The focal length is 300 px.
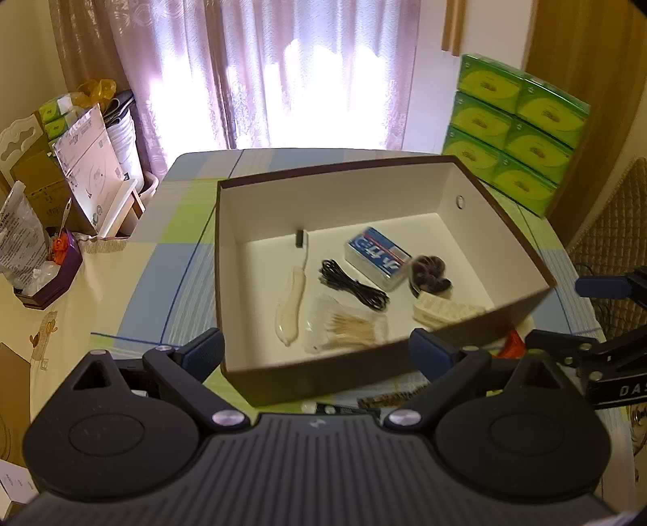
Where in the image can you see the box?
(227, 283)

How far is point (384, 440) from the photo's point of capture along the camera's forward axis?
0.054 meters

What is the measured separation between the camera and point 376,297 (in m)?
0.364

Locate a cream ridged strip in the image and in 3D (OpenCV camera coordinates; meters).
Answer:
[445, 311], at (0.141, 0.053, 0.312)

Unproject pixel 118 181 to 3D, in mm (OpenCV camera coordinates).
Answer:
(-893, -368, 1112)

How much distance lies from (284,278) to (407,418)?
1.119 ft

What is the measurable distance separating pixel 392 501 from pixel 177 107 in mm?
1593

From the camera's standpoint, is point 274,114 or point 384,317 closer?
point 384,317

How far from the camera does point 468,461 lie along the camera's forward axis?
44 mm

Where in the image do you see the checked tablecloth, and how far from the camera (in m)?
[182, 226], 0.461 m

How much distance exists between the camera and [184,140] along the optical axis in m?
1.369

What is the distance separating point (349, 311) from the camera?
0.355 metres

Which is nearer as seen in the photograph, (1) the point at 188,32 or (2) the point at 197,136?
(1) the point at 188,32

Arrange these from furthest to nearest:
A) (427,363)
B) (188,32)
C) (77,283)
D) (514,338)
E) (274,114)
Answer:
(274,114) → (188,32) → (77,283) → (514,338) → (427,363)

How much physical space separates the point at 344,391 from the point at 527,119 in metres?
0.526

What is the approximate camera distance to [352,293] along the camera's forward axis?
38.0 centimetres

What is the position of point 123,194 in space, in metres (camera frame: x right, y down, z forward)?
(-0.836, -0.298, 1.092)

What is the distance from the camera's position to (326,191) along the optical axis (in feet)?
1.300

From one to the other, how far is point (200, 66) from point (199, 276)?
1.190m

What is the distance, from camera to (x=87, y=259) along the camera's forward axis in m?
0.779
